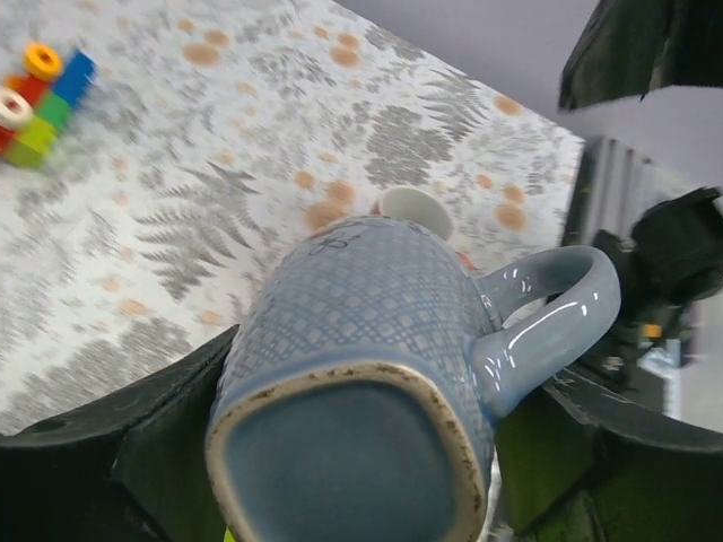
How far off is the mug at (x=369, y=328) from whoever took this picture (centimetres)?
7.8
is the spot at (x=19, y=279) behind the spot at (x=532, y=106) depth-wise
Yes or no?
No
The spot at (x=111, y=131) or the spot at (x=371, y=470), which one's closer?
spot at (x=371, y=470)
